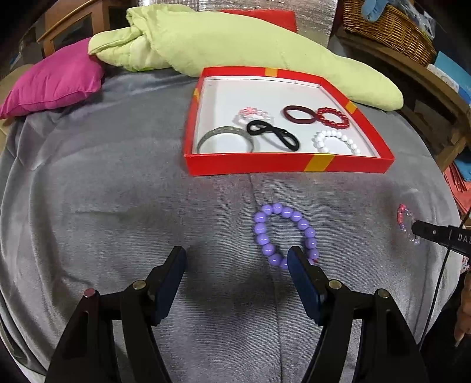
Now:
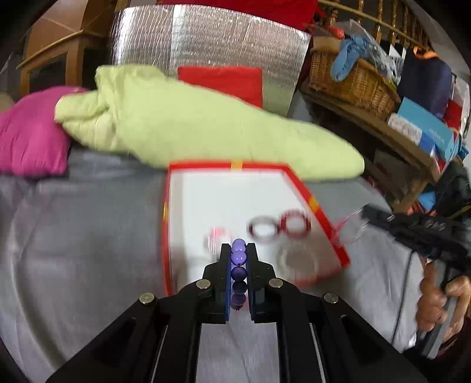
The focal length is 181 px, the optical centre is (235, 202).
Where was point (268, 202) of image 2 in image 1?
[304, 100]
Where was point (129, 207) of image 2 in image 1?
[162, 104]
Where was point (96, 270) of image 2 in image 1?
[118, 149]
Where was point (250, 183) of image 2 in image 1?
[286, 86]
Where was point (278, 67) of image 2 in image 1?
[311, 11]
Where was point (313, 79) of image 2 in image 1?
[346, 22]
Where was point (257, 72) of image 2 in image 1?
[289, 14]
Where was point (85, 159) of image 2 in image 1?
[120, 81]
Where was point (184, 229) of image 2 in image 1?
[215, 110]
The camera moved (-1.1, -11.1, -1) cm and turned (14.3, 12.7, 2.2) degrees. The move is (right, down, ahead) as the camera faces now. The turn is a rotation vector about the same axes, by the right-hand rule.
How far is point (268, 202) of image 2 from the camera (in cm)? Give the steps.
Match in image 1: (304, 100)
Lens distortion: too large to triangulate
Estimated depth ≈ 33.3 cm
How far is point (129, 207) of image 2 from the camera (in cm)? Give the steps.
Match in image 1: (162, 104)
Lens distortion: too large to triangulate
Estimated depth ≈ 27.8 cm
